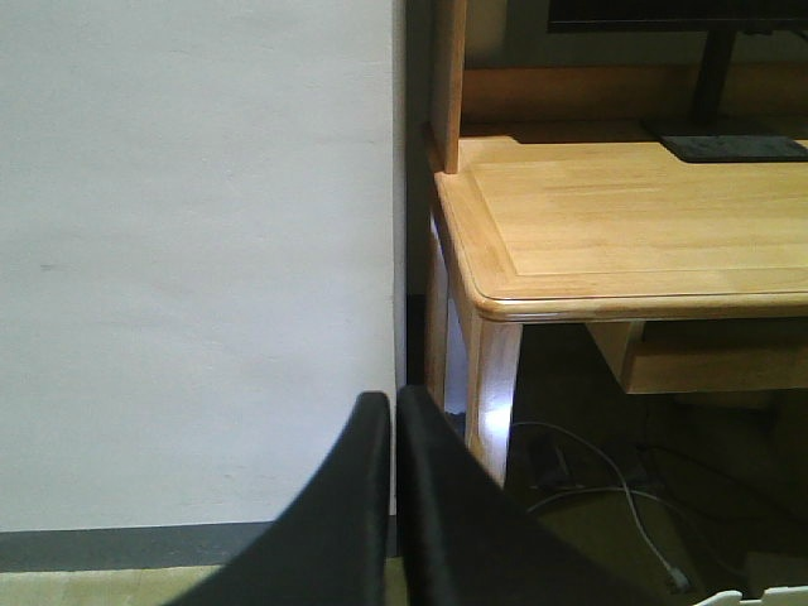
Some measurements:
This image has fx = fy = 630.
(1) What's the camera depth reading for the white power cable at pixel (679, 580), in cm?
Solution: 109.4 cm
